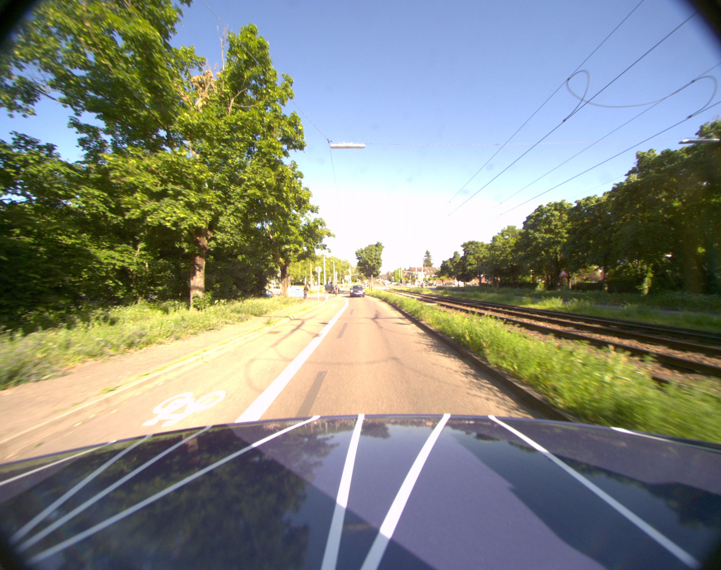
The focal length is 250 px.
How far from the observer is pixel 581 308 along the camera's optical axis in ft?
40.6

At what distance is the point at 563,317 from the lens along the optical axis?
12223 mm

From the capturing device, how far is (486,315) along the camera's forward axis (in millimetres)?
14071

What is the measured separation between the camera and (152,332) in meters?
7.06

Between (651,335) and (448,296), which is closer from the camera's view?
(651,335)

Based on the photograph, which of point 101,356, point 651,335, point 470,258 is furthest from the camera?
point 470,258

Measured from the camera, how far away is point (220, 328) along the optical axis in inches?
334

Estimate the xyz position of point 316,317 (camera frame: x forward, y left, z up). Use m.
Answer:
(13.25, 2.38, -1.57)

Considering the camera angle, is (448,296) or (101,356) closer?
(101,356)

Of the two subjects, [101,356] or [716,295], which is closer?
[101,356]

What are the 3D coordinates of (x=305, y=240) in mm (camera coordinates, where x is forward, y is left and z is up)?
(20460, 4526, 3797)

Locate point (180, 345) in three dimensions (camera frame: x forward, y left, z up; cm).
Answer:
(685, 492, -156)

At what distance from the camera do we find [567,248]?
28773 mm

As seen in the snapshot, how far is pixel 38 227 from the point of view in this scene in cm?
820

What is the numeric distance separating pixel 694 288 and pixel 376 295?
26000 millimetres

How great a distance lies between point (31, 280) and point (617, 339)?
17998 mm

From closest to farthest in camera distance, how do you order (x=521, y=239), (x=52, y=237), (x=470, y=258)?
1. (x=52, y=237)
2. (x=521, y=239)
3. (x=470, y=258)

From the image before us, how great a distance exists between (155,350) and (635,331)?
14.1 metres

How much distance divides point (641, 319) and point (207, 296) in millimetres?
17071

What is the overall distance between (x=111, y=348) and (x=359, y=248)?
127 ft

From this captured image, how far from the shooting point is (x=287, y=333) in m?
9.14

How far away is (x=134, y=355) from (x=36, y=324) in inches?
214

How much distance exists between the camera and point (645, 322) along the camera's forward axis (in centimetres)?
917
